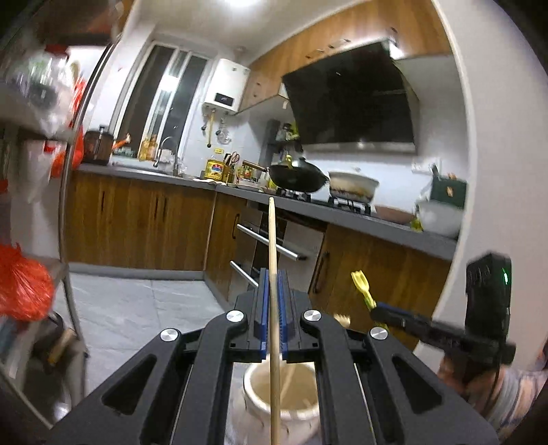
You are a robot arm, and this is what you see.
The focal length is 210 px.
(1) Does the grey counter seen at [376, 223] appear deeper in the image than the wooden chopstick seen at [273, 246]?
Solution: yep
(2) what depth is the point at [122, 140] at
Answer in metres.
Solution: About 1.54 m from the camera.
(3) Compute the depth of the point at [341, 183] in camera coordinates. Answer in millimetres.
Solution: It's roughly 871 mm from the lens.
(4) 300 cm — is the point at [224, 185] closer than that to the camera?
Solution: yep
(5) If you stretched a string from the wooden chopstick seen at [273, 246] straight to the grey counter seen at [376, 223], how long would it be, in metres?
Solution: I'd say 0.45 m.
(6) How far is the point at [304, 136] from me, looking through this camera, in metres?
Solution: 1.46 m or so.
